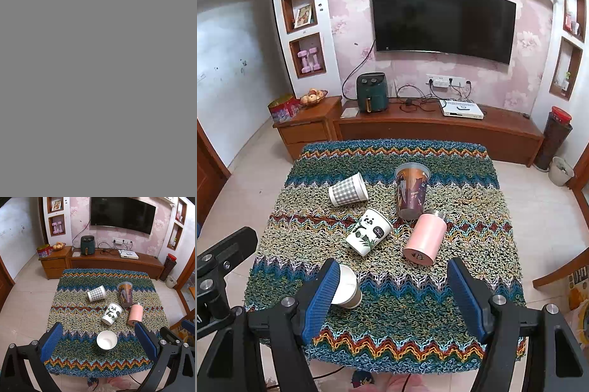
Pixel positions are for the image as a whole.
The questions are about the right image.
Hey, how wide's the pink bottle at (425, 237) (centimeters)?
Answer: About 6.1 centimeters.
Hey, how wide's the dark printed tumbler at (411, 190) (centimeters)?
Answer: About 6.5 centimeters.
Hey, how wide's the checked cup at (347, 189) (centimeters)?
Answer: About 6.0 centimeters.
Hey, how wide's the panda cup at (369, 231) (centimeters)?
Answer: About 6.1 centimeters.
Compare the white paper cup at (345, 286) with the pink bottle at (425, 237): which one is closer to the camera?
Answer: The white paper cup.
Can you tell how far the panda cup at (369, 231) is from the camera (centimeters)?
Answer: About 38.0 centimeters.
